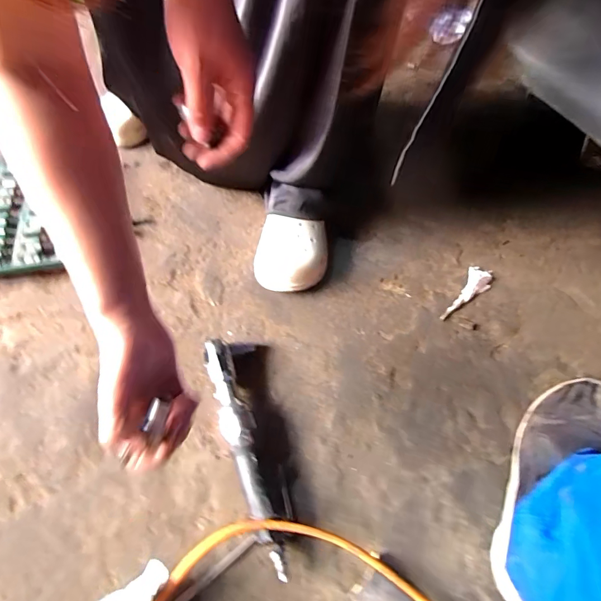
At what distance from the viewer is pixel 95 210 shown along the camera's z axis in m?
0.329

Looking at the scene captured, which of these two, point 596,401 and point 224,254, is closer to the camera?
point 596,401

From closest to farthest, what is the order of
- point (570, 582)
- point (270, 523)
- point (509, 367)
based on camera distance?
point (570, 582) < point (270, 523) < point (509, 367)

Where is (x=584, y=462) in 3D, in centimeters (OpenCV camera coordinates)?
(22.8, 13.0, 31.5)

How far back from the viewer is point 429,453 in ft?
1.648

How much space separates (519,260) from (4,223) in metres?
0.841

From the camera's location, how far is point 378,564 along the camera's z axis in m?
0.422

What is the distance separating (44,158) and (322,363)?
392 millimetres

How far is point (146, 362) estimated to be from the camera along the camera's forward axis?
33.6cm

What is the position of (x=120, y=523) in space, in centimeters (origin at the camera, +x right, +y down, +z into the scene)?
(-20.3, 25.2, 44.5)

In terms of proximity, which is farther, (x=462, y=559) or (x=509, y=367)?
(x=509, y=367)

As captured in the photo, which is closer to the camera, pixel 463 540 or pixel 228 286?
pixel 463 540

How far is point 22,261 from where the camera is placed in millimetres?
589

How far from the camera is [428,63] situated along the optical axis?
0.993m

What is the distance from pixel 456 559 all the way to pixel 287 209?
1.636 ft

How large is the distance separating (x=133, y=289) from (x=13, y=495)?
0.313m

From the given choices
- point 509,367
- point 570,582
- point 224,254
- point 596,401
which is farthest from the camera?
point 224,254

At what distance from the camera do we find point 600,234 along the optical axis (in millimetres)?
710

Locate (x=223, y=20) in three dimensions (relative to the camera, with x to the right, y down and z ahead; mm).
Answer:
(-54, -196, 281)

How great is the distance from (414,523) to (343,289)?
13.00 inches

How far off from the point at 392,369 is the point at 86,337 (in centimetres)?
43.3

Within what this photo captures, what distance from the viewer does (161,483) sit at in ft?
1.538

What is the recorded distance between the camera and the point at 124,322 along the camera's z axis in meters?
0.332
